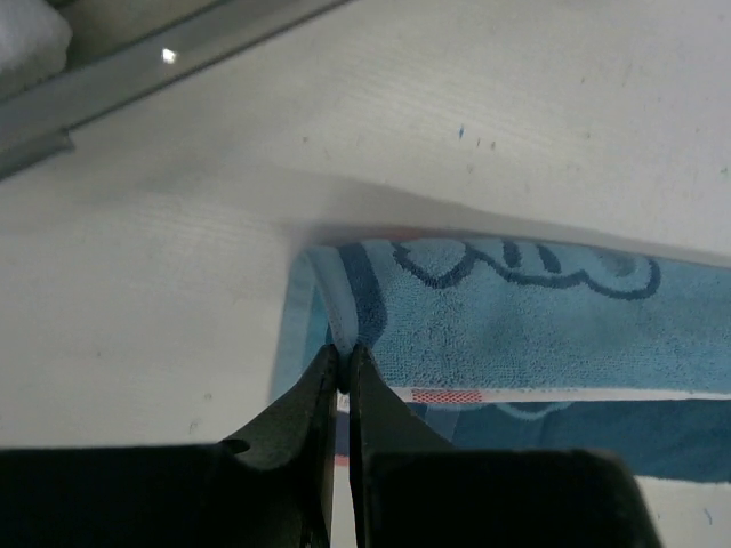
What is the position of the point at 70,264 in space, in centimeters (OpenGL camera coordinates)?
(-15.1, 0.7, -21.9)

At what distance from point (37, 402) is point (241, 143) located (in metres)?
0.182

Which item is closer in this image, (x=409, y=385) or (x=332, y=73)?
(x=409, y=385)

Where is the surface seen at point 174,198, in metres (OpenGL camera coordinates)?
(-0.097, 0.039, -0.215)

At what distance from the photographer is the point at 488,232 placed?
9.58 inches

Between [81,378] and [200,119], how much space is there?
0.155 metres

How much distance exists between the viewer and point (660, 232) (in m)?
0.257

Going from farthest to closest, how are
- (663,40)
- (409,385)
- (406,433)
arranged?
(663,40), (409,385), (406,433)

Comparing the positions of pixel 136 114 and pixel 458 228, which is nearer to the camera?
pixel 136 114

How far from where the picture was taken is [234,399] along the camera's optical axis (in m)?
0.256

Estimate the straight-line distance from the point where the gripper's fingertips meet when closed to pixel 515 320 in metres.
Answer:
0.086

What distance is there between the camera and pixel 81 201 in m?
0.210

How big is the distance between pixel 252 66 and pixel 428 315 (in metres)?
0.137

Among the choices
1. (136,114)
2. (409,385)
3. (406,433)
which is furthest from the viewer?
(136,114)

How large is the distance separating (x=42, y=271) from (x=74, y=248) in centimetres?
2.1

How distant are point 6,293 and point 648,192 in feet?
1.128

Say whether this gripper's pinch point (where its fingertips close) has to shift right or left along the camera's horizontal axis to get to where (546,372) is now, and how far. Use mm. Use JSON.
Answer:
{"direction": "right", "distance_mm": 83}

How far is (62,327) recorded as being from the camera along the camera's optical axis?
229 mm

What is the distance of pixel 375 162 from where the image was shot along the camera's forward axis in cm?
22.3

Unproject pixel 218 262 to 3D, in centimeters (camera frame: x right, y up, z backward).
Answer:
(-7.9, 0.8, -22.9)

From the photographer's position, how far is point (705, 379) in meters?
0.225

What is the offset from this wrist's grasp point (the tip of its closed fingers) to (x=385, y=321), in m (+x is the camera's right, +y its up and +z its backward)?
(0.013, 0.008, -0.023)

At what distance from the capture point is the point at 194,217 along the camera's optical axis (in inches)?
8.66

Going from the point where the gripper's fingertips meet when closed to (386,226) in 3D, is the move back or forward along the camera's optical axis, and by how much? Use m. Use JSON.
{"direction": "forward", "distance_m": 0.086}

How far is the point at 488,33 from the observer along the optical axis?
0.210 meters

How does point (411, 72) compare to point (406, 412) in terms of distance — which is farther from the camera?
point (411, 72)

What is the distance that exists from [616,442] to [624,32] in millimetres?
249
